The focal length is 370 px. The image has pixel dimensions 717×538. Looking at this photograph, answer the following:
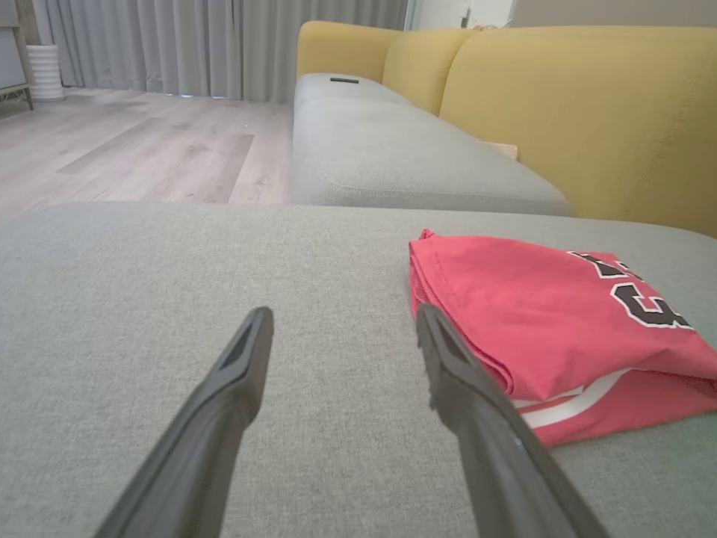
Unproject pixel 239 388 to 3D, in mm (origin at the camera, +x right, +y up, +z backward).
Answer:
(-26, -26, -77)

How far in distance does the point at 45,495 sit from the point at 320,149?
79.5 cm

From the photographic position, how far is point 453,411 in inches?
3.04

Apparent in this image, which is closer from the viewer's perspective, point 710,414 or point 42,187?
point 710,414

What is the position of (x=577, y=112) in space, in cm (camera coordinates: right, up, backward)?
(49.9, 35.7, -85.0)

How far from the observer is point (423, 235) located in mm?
340

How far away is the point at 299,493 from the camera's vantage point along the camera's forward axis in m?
0.17

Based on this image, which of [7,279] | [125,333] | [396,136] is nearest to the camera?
[125,333]

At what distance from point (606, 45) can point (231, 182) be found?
133.0cm

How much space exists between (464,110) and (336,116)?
1.960 feet

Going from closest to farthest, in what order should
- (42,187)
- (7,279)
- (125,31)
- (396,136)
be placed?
(7,279) → (396,136) → (42,187) → (125,31)

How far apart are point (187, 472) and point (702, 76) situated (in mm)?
908

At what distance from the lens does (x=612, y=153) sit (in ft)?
2.47

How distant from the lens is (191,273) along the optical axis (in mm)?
298

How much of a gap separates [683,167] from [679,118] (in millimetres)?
92

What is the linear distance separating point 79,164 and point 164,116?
1.12m

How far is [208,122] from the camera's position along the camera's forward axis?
248.0cm

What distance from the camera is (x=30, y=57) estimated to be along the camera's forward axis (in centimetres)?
232.8

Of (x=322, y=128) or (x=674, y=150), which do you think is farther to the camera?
(x=322, y=128)

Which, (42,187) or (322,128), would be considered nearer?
(322,128)

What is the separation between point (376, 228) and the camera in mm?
417

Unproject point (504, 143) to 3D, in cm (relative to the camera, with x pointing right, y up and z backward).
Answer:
(43.3, 37.2, -111.1)

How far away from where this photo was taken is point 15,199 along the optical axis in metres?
1.18
